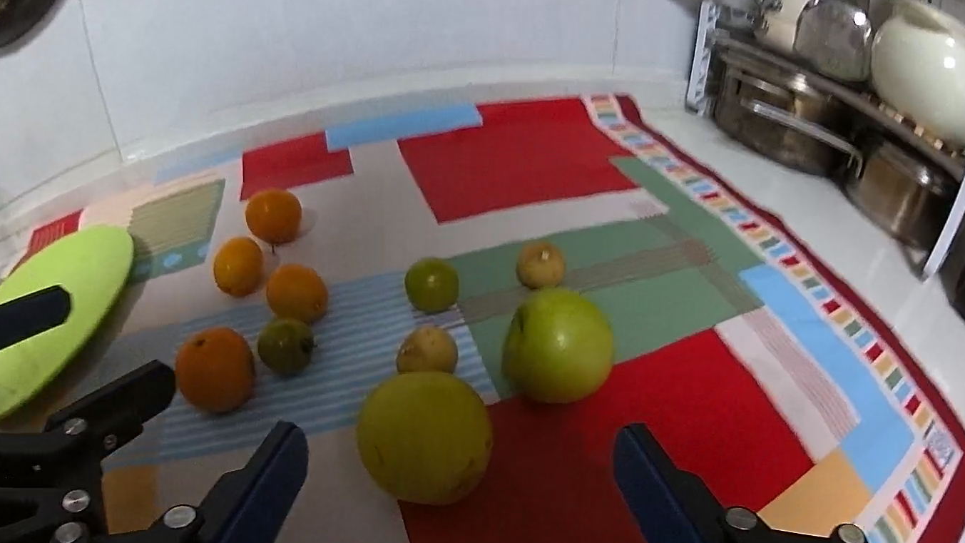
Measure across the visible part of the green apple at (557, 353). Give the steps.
Actual size ≈ 4.6 cm
Edge pixels: (542, 401), (578, 293)
Apparent size = √((578 − 542)² + (401 − 293)²) = 114 px
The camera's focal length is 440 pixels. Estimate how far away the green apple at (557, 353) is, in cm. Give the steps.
Distance from the camera = focal length × actual size ÷ apparent size = 440 × 4.6 ÷ 114 = 17.8 cm
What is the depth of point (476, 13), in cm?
38.4
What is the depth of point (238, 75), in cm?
35.0
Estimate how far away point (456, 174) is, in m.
0.348
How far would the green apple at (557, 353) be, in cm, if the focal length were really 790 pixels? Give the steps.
Distance from the camera = focal length × actual size ÷ apparent size = 790 × 4.6 ÷ 114 = 31.9 cm
